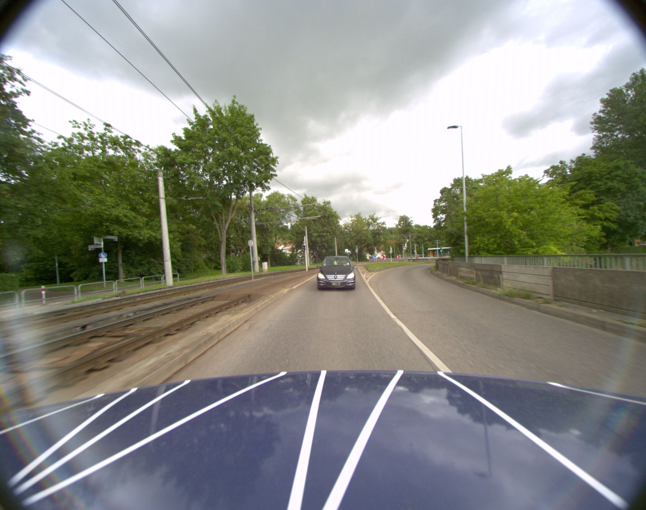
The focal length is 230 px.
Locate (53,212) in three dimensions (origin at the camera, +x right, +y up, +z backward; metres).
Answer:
(-13.81, 2.30, -11.57)

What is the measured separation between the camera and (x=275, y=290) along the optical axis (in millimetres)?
10852

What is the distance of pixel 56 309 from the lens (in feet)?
32.3

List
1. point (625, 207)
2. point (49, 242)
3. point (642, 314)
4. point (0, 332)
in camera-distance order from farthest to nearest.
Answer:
point (625, 207) > point (49, 242) > point (0, 332) > point (642, 314)

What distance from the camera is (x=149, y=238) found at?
19.0 meters

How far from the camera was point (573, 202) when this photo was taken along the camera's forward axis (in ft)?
112

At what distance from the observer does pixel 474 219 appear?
14.7 metres

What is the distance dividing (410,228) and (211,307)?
75.9m

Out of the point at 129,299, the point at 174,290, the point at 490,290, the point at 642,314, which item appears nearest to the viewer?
the point at 642,314

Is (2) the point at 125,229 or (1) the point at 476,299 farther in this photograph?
(2) the point at 125,229

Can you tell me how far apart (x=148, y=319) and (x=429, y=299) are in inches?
364

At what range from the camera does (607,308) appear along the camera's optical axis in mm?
4600

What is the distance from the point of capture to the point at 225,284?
17095 mm

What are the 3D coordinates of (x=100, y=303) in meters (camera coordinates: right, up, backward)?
(-10.06, -2.08, -10.18)

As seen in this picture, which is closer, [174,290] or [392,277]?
[174,290]

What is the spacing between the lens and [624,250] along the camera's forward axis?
40.9 metres

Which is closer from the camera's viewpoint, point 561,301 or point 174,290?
point 561,301

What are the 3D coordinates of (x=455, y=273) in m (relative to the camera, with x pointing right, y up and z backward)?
(7.45, -0.91, -12.86)

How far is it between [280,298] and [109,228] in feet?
63.9

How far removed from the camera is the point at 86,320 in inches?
274

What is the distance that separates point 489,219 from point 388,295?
9.37 metres

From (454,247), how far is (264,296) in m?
22.9

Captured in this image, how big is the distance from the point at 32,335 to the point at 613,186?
6005cm
